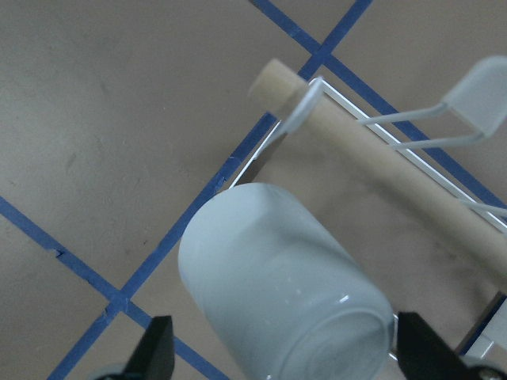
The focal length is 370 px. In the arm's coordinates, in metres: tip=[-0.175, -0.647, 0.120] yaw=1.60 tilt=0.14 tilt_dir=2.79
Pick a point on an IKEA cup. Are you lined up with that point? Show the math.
IKEA cup: at (278, 293)
Spot straight below the gripper: (282, 325)
Offset right in the image ~ -0.005 m
Offset up in the image ~ 0.021 m
Image right, in the arm's axes = (cos(yaw), sin(yaw)) = (cos(1.60), sin(1.60)) = (-0.029, 1.000)
Image up, in the arm's axes = (-sin(yaw), cos(yaw)) = (-1.000, -0.029)
Move = offset right * image right + offset up * image up = -0.005 * (-0.029, 1.000) + 0.021 * (-1.000, -0.029) = (-0.021, -0.006) m
Target = tip + move = (-0.175, -0.647) + (-0.021, -0.006) = (-0.196, -0.653) m
Length of the move = sqrt((-0.021)**2 + (-0.006)**2) = 0.022 m
Lined up (within 0.02 m)? 0.022 >= 0.02, so no
